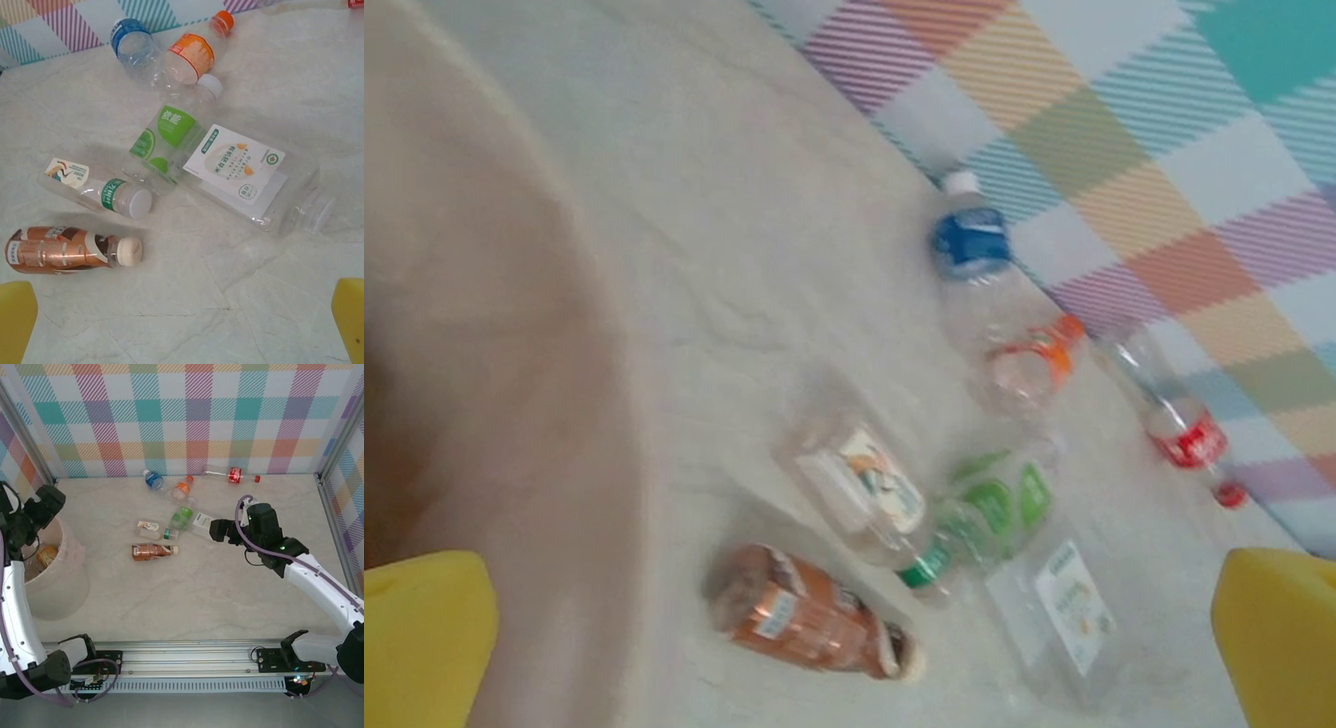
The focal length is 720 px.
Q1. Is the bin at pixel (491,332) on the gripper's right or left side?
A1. Left

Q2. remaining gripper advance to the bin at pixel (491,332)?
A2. 11.2 centimeters

